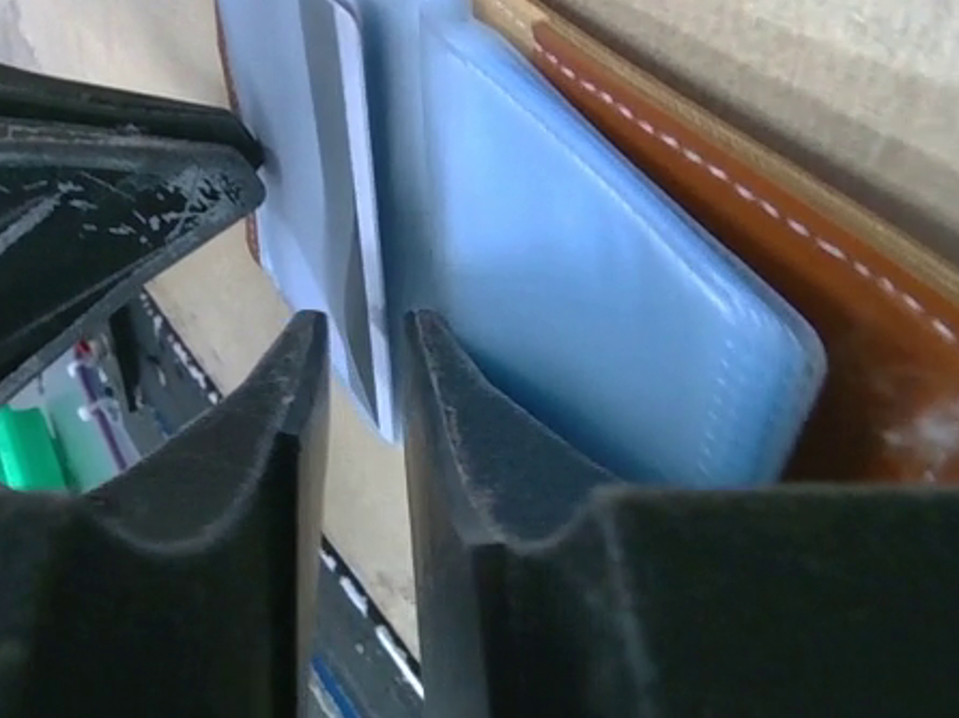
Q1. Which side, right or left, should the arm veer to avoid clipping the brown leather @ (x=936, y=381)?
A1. left

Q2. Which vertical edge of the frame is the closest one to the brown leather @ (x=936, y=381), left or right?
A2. right

